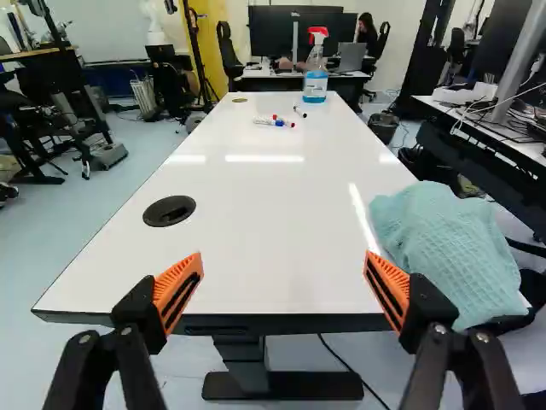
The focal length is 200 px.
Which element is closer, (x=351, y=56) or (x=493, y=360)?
(x=493, y=360)

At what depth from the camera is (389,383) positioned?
0.78 metres

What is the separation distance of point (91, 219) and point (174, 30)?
3938 mm

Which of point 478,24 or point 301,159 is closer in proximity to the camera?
point 301,159

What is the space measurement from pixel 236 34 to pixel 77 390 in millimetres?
5288

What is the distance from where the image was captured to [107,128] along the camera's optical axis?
1969 mm

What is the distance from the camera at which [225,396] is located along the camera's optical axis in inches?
28.29

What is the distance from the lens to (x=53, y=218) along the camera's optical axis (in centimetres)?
147.8

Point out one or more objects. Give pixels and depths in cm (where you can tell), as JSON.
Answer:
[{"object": "green towel", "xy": [452, 248]}, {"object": "spray bottle", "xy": [316, 69], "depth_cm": 86.2}]

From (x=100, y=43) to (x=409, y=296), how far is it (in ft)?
19.13

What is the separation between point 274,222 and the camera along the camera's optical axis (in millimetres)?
340

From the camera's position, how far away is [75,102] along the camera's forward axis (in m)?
2.19

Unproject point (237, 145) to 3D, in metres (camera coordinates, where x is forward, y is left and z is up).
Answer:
(0.589, 0.124, 0.194)

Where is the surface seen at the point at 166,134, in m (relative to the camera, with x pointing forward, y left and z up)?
(2.764, 1.545, 1.066)

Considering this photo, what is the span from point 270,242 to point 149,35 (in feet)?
10.60

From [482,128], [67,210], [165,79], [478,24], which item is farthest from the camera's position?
[478,24]

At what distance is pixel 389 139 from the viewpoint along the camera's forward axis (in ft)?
6.59

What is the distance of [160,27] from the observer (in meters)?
2.29
